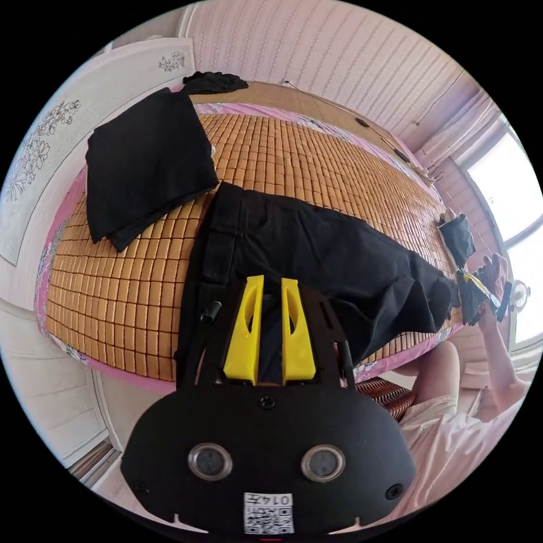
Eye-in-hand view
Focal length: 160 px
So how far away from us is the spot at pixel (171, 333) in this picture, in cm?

22.2 cm

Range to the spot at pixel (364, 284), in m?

0.291 m

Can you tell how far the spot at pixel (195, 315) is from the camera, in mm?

221 mm

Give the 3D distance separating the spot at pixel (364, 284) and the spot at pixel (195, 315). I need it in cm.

31.3 cm

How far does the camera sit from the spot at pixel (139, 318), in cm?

21.3 cm

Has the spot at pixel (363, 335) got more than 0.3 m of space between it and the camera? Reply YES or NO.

NO

